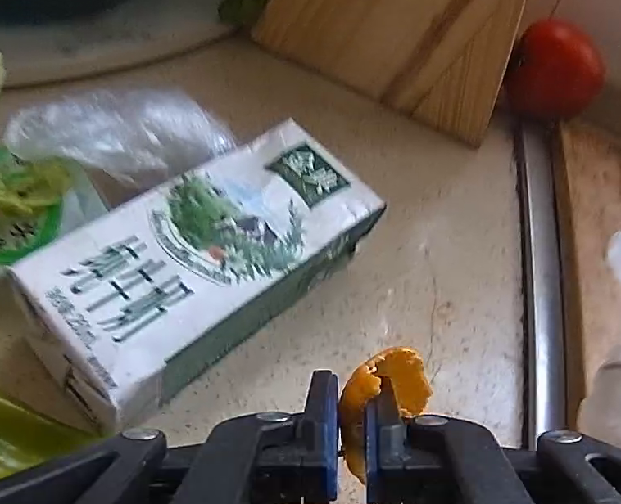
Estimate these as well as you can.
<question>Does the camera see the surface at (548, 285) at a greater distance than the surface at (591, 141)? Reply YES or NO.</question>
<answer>NO</answer>
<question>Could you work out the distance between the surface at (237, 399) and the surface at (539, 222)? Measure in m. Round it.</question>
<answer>0.19</answer>
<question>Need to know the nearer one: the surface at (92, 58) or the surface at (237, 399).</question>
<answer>surface at (237, 399)</answer>
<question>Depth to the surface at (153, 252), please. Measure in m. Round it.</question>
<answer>0.19</answer>
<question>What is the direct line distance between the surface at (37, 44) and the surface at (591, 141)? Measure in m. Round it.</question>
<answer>0.33</answer>
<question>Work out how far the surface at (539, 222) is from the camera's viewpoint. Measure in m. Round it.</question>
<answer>0.32</answer>
